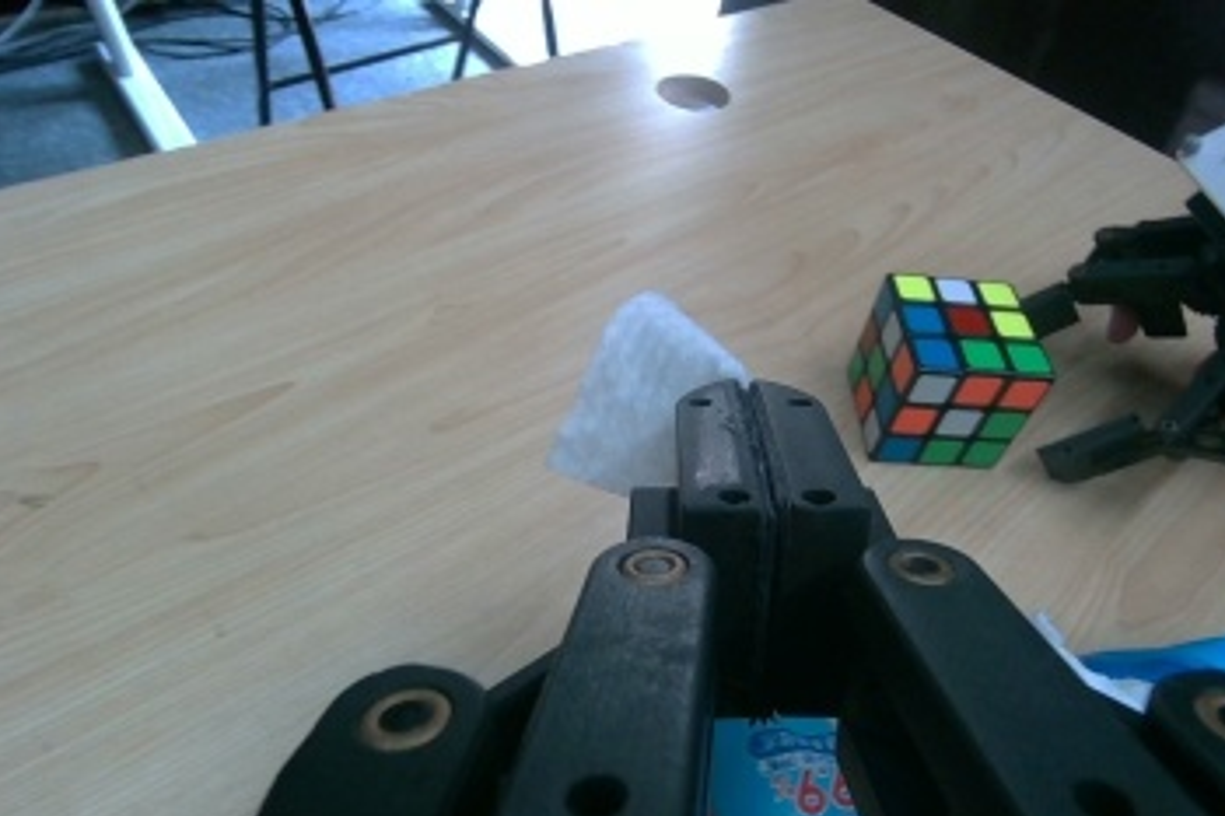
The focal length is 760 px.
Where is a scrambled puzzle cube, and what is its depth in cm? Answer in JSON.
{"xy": [953, 369], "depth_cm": 27.8}
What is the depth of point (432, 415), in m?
0.308
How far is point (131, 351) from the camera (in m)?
0.311
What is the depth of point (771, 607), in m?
0.082
